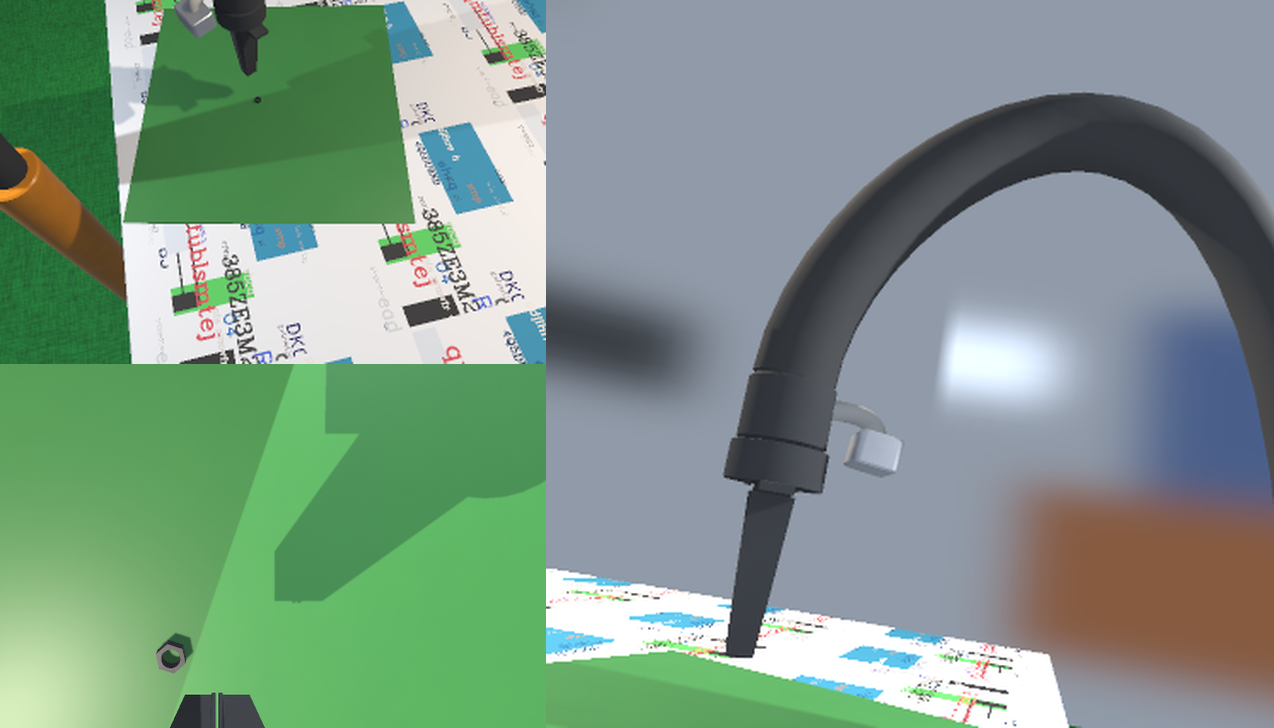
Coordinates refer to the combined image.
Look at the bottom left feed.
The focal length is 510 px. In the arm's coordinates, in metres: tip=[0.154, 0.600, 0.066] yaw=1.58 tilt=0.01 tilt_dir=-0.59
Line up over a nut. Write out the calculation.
Nut: pixel (166, 664)
Where the gripper would land: (218, 654)
Gap right in the image ≈ -0.019 m
Gap up in the image ≈ -0.003 m
Image right, in the arm's axes = (cos(yaw), sin(yaw)) = (cos(1.58), sin(1.58)) = (-0.009, 1.000)
Image up, in the arm's axes = (-sin(yaw), cos(yaw)) = (-1.000, -0.009)
Move = gap right × image right + gap up × image up = -0.019 × (-0.009, 1.000) + (-0.003) × (-1.000, -0.009) = (0.003, -0.019) m
Goal = tip + move = (0.154, 0.600) + (0.003, -0.019) = (0.157, 0.581) m
Length of the move = √(0.003² + (-0.019)²) = 0.019 m
Already lined up (within 0.02 m)? 0.019 < 0.02, so yes
